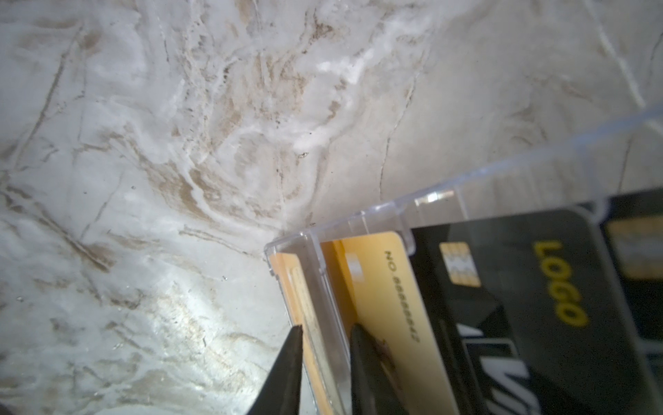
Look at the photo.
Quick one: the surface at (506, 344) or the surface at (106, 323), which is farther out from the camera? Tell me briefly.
Probably the surface at (106, 323).
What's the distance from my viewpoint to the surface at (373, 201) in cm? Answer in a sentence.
The camera is 13.4 centimetres from the surface at (373, 201).
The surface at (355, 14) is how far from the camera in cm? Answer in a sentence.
I'd say 13.8 centimetres.
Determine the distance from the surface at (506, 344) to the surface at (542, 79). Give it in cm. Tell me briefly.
About 15.1 centimetres, straight-line.
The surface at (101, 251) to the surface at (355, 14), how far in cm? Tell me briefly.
roughly 19.8 centimetres
